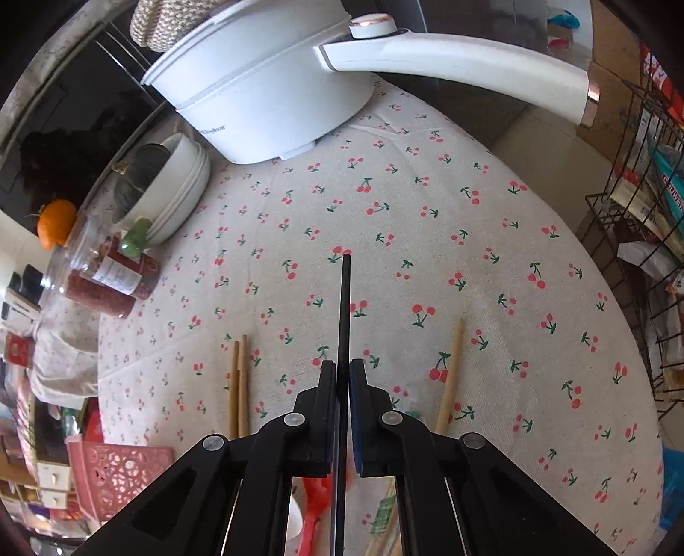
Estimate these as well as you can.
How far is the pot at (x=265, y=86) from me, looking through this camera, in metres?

Approx. 0.163 m.

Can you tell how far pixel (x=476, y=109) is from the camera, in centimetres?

Approx. 37.7 cm.

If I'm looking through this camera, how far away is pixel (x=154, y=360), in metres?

Approx. 0.228 m.

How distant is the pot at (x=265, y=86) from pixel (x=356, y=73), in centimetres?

Approx. 9.5 cm.

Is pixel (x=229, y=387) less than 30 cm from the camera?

Yes.

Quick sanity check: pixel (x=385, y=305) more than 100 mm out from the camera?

Yes.

